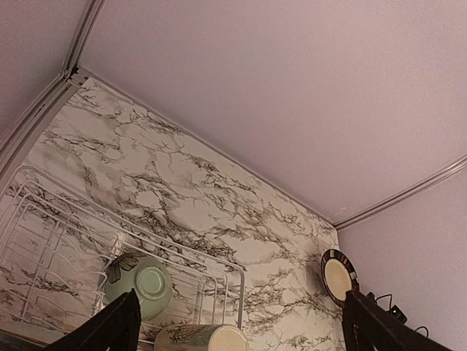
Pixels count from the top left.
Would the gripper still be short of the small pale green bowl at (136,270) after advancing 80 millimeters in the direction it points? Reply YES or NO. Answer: YES.
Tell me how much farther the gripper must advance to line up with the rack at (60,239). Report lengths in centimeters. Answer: Approximately 19.5 centimeters.
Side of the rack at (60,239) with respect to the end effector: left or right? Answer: Left.
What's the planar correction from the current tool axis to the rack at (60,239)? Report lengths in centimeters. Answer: Left 29.7 centimeters, down 13.9 centimeters.
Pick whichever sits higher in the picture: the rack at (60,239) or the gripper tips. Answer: The rack at (60,239).
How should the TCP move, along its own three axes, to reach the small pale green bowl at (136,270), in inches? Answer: Left 6.0 inches, down 6.8 inches, forward 7.1 inches.
